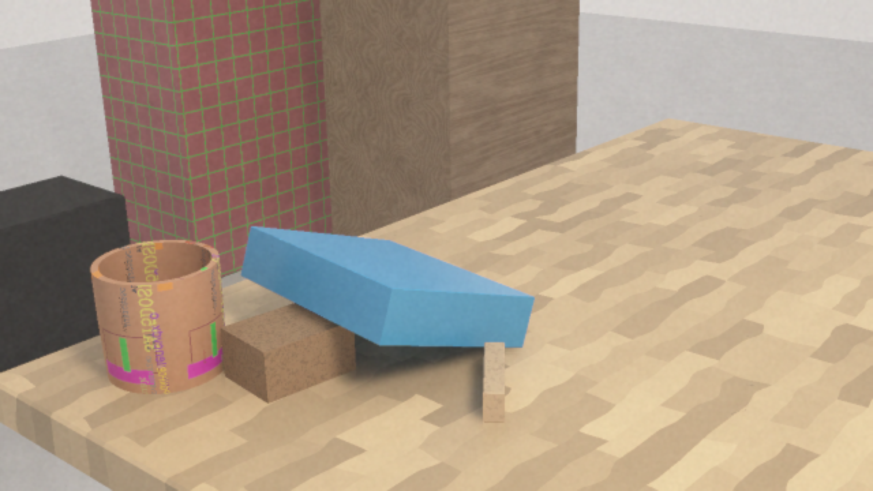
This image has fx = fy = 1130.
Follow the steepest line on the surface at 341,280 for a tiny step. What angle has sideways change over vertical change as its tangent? 19°
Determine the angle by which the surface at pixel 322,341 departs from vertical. 0°
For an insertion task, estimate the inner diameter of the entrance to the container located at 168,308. 6.7 cm
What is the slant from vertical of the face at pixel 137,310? 0°
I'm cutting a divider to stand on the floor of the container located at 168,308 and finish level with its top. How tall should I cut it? 6.4 cm
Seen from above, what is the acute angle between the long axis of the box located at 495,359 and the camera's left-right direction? 87°
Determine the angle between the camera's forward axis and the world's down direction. 70°
